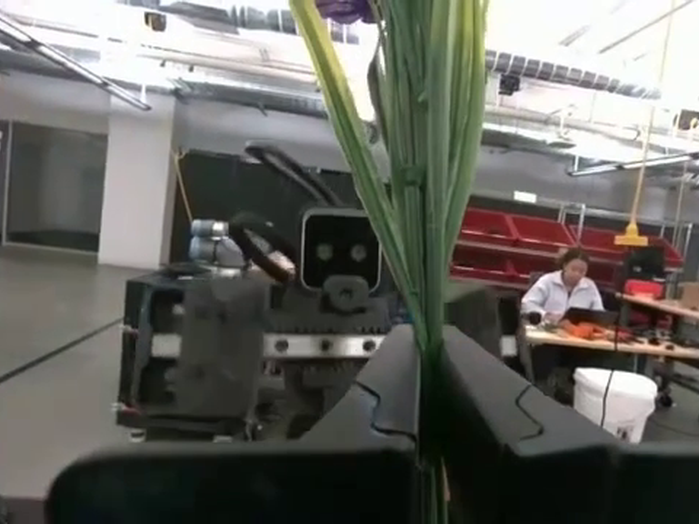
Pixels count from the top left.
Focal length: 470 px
What's the camera depth reading for the point at column 642, row 296, in metres?

Approx. 3.78 m.

Which is the more distant of the point at column 457, row 428 and the point at column 80, row 386?

The point at column 80, row 386.

Quick sanity check: the point at column 628, row 433 more than 1.1 m out from the camera? Return a boolean.

True

I need to know: is the point at column 232, row 171 nearer the camera than the point at column 641, row 398 is? Return a boolean.

False

Tell me the distance between the camera and the point at column 693, row 248. (in metres)

Approx. 4.58 m.

distance from the point at column 642, row 296 to the point at column 641, row 398, in metres?

Approx. 1.67 m.

What distance is there between the point at column 693, row 248 and the point at column 232, row 171, in metres?

Approx. 4.70 m.

